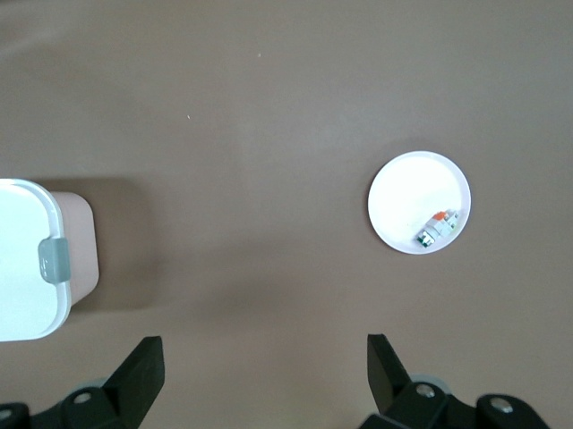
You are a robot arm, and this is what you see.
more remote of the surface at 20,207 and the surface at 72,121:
the surface at 72,121
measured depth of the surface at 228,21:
60.7 cm
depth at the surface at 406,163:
62.4 cm
